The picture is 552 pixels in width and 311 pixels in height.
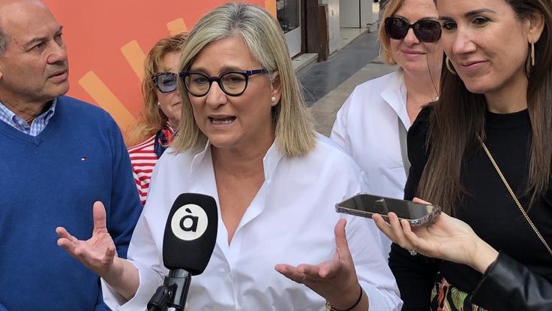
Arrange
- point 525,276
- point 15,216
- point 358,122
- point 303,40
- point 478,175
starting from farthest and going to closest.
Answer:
point 303,40 → point 358,122 → point 15,216 → point 478,175 → point 525,276

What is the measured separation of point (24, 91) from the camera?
9.95ft

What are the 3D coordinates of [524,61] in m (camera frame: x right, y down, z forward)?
(0.63, -0.24, 2.35)

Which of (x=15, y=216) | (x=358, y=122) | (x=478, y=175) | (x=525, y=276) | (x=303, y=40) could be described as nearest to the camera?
(x=525, y=276)

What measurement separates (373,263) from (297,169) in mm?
333

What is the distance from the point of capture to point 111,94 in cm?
416

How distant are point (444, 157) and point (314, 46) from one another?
14.7 m

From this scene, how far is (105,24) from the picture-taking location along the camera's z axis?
4077 millimetres

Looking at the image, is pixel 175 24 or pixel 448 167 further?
pixel 175 24

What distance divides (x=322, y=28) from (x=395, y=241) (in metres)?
15.3

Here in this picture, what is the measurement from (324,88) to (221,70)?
37.8ft

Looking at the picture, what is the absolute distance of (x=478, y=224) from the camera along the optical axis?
2.31 metres

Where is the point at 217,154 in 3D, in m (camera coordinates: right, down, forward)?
(-0.17, 0.00, 2.73)

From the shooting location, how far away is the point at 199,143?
271 centimetres

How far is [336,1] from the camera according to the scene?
18054 millimetres

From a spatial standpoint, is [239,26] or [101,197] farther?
[101,197]

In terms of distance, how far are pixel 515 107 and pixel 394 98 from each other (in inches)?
48.3

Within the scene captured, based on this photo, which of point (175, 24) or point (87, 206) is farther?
point (175, 24)

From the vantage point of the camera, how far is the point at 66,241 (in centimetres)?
243

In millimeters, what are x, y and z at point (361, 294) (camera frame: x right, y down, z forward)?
(220, 354, 2408)

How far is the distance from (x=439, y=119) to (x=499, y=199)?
337 millimetres

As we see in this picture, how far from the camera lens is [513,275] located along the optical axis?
191 centimetres

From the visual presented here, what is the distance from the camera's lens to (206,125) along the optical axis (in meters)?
2.57
